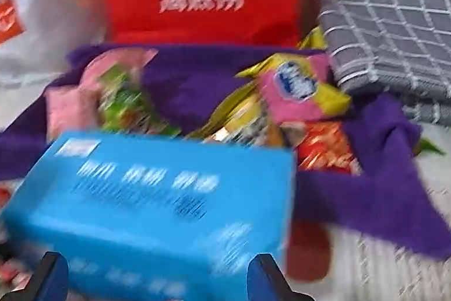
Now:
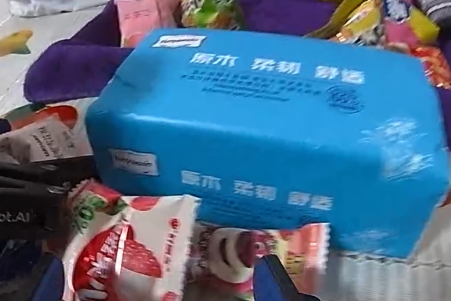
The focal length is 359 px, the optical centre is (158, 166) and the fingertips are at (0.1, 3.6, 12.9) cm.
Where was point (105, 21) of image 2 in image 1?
[36, 111]
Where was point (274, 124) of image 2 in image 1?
[130, 230]
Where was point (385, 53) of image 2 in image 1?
[253, 152]
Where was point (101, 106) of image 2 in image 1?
[12, 207]
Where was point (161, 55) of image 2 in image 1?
[58, 164]
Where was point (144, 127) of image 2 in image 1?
[38, 230]
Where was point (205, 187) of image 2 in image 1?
[88, 272]
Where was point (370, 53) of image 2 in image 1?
[235, 155]
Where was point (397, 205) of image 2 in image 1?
[234, 294]
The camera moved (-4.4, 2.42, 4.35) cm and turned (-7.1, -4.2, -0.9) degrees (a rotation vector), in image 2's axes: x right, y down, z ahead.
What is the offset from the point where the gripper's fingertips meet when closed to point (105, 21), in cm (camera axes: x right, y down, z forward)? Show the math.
Match in image 1: (36, 111)
Lens distortion: too large to triangulate
Depth ≈ 28.5 cm
Right of the camera ≈ -4.5 cm
Down from the camera ≈ -12.3 cm
From the fingertips = (right, down, depth) - fingertips = (-4.5, -12.3, 28.5) - (0.1, 3.6, 12.9) = (-4.6, -15.9, 15.6) cm
Would the fingertips close on that exact spot? no
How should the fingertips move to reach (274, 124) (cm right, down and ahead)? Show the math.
Match in image 1: (130, 230)
Lens distortion: small
Corrected for the turn = (130, 230) rotated by (7.1, 4.2, 0.9) degrees = (156, 184)
Shift in x = 156 - 274 = -118 px
Pixels from centre = 156 - 158 = -2 px
Depth = (focal length × move right - pixels from centre × move ahead) / shift = (359 × (-4.4) - (-2) × 4.35) / (-118) = (-1579.6 - (-8.7)) / (-118) = -1570.9 / (-118) = 13.3 cm
Right of the camera ≈ 4.5 cm
Down from the camera ≈ -1.6 cm
From the fingertips = (right, down, depth) - fingertips = (4.5, -1.6, 13.3) - (0.1, 3.6, 12.9) = (4.4, -5.2, 0.4) cm
Would the fingertips close on that exact spot? no
